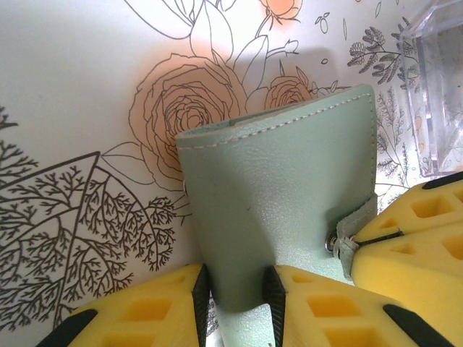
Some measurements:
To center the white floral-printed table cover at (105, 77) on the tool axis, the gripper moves 34 mm to the left and 63 mm up.
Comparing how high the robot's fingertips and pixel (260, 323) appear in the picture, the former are higher.
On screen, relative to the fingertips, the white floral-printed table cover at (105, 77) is higher.
